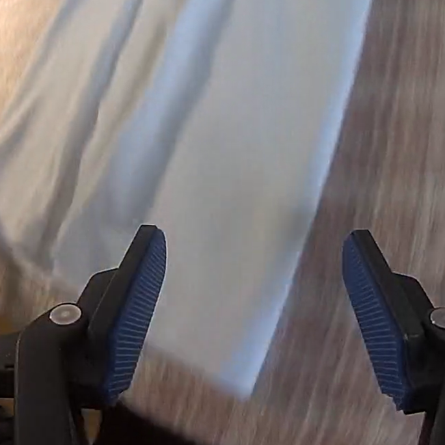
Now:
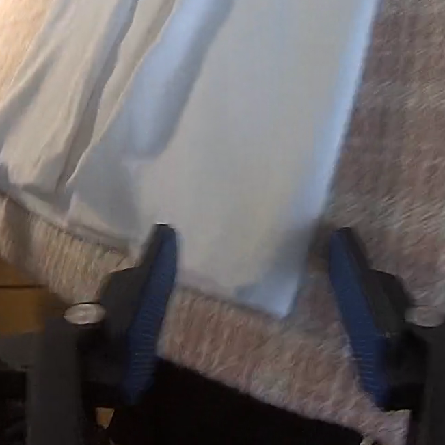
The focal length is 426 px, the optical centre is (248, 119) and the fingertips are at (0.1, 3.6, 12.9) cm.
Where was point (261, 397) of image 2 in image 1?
out of view
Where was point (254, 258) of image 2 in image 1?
[227, 334]
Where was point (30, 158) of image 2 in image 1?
[15, 210]
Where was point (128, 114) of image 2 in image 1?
[110, 180]
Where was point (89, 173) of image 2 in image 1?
[72, 238]
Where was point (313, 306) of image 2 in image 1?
[276, 382]
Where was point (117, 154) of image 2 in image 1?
[99, 221]
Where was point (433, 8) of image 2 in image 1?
[410, 87]
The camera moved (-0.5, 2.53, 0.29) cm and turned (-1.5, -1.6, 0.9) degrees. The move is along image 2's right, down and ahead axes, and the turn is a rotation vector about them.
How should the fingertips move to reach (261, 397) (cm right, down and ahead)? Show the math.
Match in image 1: out of view, so can't triangulate
Estimated depth ~ 11.3 cm
Right of the camera ~ 0.4 cm
Down from the camera ~ 8.8 cm
From the fingertips = (right, down, depth) - fingertips = (0.4, 8.8, 11.3) - (0.1, 3.6, 12.9) = (0.3, 5.2, -1.6) cm
Between the fingers? no
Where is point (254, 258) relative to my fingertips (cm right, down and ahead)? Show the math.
Match in image 1: (227, 334)
Lens distortion: too large to triangulate
Estimated depth ~ 13.2 cm
Right of the camera ~ 0.2 cm
Down from the camera ~ 4.5 cm
From the fingertips = (right, down, depth) - fingertips = (0.2, 4.5, 13.2) - (0.1, 3.6, 12.9) = (0.1, 0.9, 0.3) cm
Between the fingers? yes
